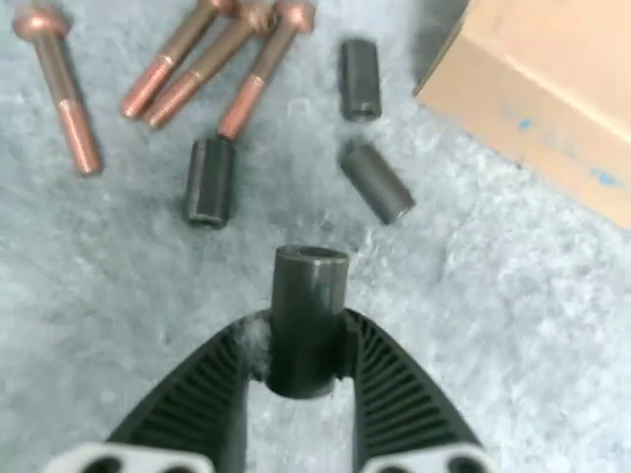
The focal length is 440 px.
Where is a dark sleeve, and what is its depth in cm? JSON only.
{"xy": [308, 281], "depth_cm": 10.7}
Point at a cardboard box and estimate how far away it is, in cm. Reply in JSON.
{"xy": [552, 89], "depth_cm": 16.8}
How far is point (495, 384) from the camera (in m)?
0.193
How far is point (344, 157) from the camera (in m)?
0.204
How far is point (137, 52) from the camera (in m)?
0.197
